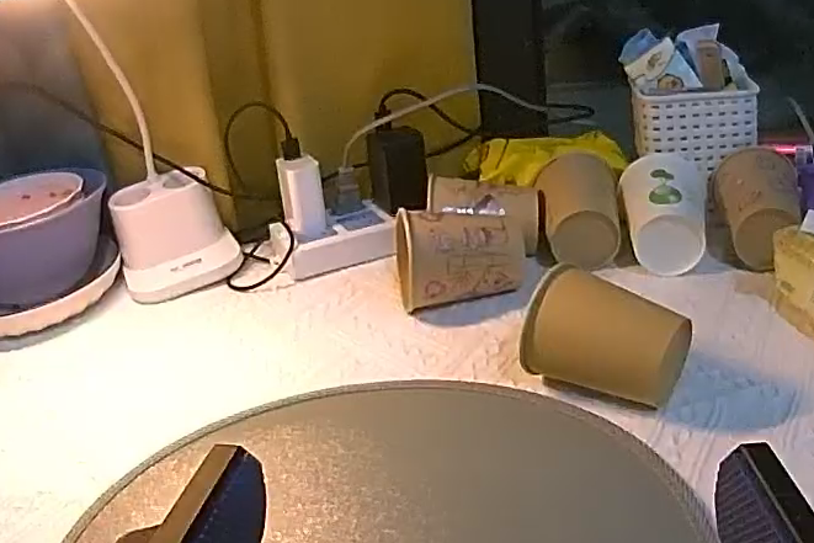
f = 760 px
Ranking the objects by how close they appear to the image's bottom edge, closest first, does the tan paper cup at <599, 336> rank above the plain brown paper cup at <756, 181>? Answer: yes
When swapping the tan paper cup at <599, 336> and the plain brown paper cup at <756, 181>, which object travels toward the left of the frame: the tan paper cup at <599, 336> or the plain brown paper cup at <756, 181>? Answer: the plain brown paper cup
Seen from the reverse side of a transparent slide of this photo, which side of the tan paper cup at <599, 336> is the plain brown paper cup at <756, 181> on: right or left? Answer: left
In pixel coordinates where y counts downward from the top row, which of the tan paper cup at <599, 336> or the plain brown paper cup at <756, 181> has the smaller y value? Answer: the plain brown paper cup
